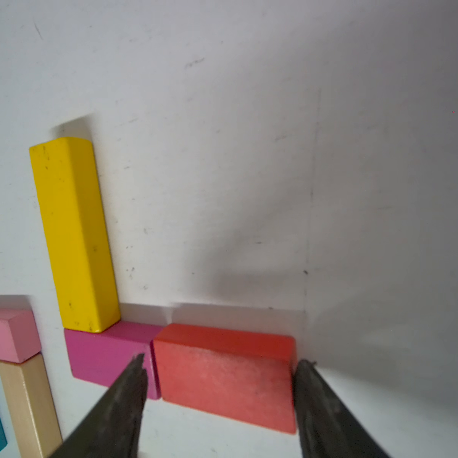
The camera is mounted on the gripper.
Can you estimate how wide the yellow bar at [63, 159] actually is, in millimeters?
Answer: ~32 mm
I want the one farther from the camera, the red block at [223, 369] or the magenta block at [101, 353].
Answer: the magenta block
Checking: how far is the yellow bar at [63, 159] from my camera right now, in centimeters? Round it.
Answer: ~12 cm
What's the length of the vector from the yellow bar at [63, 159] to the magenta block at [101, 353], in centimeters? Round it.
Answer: ~9 cm
